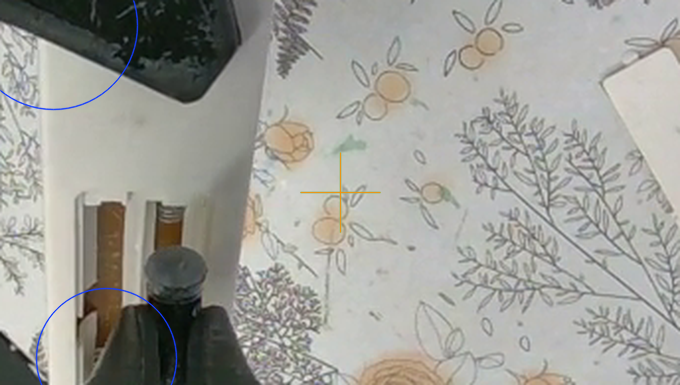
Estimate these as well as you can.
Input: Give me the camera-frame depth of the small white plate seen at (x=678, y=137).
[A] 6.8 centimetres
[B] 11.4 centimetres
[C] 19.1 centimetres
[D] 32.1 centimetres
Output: [D]
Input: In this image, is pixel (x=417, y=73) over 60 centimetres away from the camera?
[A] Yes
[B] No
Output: [B]
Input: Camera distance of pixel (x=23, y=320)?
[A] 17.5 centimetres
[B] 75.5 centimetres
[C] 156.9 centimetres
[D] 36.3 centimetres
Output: [D]
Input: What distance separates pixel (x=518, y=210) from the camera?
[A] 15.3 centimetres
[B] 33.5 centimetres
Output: [B]
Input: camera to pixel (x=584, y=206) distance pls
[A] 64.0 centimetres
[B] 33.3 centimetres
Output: [B]
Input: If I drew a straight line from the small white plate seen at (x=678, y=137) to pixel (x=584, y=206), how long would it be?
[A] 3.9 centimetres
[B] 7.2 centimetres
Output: [A]
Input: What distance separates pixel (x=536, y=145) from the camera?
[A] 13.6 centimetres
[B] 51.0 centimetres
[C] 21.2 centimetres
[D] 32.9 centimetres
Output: [D]
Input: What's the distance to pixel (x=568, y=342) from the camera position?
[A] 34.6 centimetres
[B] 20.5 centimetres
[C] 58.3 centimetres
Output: [A]
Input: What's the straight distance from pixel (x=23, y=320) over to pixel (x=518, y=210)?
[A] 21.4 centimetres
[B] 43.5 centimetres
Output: [A]
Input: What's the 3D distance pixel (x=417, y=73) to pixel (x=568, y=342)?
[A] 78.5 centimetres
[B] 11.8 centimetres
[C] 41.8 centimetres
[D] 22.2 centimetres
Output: [B]
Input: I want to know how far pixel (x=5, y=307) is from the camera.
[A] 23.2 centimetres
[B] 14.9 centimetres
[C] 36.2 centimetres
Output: [C]
